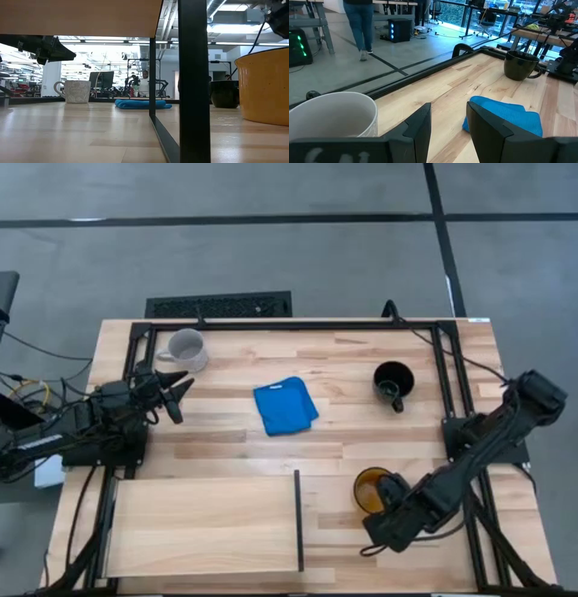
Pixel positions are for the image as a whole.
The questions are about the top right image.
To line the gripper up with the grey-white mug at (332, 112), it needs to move 17 centimeters to the left.
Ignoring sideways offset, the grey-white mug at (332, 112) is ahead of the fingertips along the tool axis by 9 centimeters.
